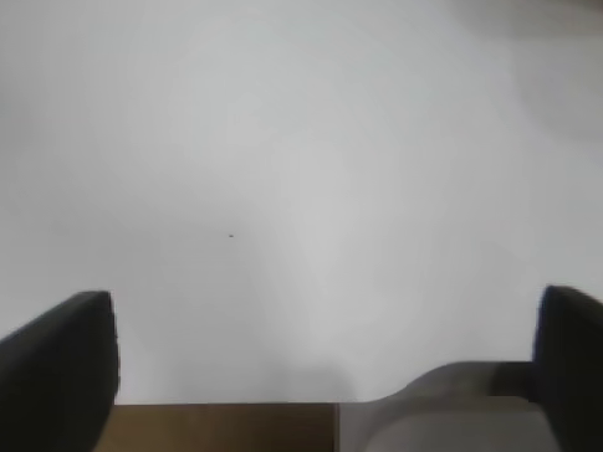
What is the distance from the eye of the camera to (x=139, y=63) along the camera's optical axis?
34.6 centimetres

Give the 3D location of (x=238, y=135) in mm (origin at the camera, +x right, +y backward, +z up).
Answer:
(-34, -351, 49)

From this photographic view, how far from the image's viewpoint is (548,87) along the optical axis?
0.349 meters

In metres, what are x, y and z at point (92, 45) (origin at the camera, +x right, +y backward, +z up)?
(-0.110, -0.345, 0.096)

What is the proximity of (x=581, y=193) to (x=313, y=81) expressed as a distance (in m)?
0.163

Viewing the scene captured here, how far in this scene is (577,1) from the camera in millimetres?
344

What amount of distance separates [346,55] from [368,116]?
1.38 inches

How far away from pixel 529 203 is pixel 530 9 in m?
0.107

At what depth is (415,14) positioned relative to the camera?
34.4cm

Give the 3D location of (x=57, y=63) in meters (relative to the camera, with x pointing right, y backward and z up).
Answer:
(-0.129, -0.346, 0.086)

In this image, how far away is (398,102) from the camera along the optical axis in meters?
0.349

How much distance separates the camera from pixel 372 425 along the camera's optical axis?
370 mm

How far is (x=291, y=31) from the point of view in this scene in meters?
0.345

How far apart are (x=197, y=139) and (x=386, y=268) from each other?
126mm

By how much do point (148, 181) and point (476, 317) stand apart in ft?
0.648

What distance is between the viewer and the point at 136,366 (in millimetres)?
364

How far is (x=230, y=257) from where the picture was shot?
14.07 inches

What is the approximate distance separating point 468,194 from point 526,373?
109 mm
